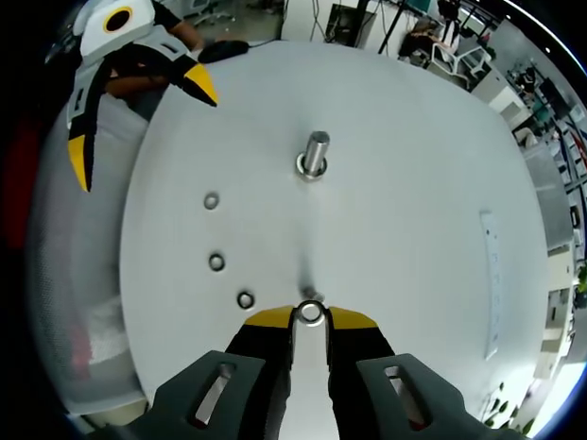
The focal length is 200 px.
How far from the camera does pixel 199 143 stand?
23.6 cm

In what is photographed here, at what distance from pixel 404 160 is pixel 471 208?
160 mm

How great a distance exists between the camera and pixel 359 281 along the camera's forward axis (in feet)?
0.66

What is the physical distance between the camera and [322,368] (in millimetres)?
173

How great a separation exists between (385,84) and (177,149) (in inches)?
15.50

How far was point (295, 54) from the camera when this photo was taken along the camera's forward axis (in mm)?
313

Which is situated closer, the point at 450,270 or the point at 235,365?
the point at 235,365

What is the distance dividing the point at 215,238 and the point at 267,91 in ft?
0.78

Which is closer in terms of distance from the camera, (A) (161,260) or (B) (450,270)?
(A) (161,260)

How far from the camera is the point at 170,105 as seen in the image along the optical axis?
25.8 centimetres

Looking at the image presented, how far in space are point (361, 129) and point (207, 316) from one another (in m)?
0.31

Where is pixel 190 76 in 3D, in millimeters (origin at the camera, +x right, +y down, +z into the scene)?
(-96, -130, 131)

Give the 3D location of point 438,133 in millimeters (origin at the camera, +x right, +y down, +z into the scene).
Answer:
(273, -166, 283)

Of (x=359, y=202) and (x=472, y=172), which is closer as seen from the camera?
(x=359, y=202)

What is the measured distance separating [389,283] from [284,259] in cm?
12.4

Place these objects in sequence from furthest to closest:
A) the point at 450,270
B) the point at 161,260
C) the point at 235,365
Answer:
the point at 450,270 → the point at 161,260 → the point at 235,365

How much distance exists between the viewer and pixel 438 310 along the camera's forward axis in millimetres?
197

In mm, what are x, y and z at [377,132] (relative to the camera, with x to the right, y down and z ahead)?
(125, -132, 263)

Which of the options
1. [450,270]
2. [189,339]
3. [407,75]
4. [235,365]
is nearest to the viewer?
[235,365]

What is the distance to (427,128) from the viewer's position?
283 millimetres

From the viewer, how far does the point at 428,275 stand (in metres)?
0.21

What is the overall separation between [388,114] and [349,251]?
24.5 cm

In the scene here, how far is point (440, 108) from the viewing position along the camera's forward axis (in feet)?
1.03
